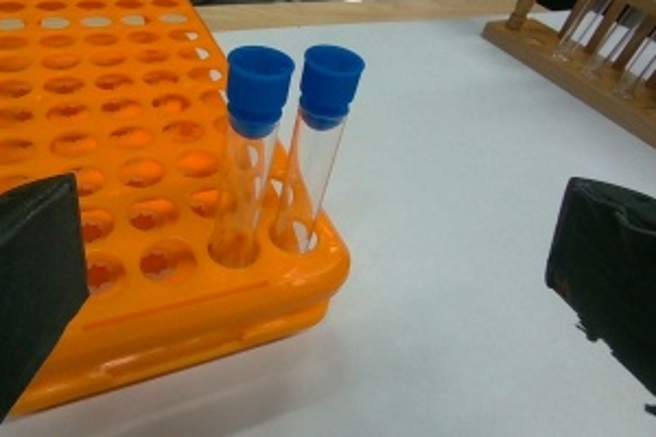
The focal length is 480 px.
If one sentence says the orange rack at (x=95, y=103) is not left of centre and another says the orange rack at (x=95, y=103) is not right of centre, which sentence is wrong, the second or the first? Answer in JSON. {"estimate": "the first"}
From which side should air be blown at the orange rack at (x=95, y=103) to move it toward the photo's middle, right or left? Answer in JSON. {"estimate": "left"}
